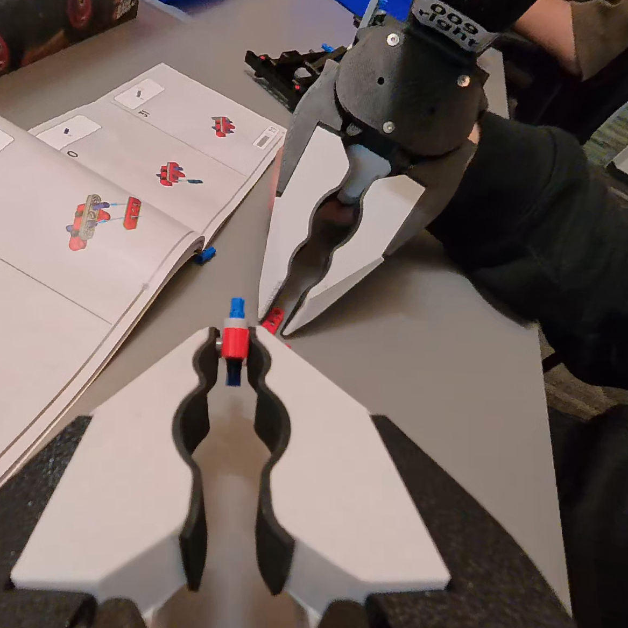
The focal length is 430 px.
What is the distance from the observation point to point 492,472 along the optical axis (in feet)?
0.815

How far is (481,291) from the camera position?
0.368m

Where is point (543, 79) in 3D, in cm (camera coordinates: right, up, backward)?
(45.7, 46.8, -110.4)

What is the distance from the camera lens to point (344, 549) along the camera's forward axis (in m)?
0.065

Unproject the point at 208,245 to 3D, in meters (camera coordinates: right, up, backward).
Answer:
(-0.067, 0.039, -0.267)

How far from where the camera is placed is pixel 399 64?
249 millimetres

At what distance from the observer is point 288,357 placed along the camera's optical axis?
11.8 centimetres

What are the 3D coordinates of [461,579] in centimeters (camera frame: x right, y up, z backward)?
(2.1, -4.0, -6.4)

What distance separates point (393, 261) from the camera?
0.347 meters

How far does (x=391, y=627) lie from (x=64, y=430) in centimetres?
7.0

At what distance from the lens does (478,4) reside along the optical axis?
0.679ft

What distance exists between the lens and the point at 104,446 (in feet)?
0.256

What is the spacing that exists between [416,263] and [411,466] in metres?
0.285

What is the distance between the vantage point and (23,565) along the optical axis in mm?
53
